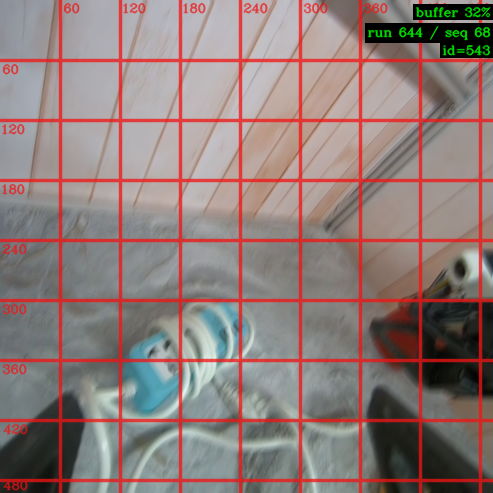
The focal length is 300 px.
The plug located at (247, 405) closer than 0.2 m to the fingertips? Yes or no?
no
